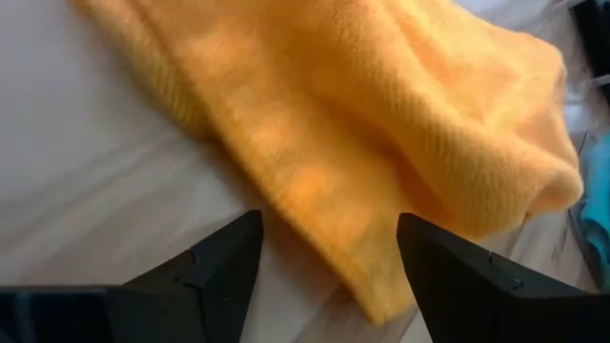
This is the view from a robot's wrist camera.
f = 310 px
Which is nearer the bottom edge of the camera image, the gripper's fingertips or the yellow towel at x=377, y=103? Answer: The gripper's fingertips
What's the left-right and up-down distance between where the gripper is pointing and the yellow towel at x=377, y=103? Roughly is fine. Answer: Right: 2 cm / up: 4 cm
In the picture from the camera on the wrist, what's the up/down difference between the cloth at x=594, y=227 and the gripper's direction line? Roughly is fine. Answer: Down: 8 cm
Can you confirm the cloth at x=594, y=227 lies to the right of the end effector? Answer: Yep
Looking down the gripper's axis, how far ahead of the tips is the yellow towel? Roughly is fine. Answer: Approx. 2 cm
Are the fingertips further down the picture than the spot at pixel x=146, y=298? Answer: Nope
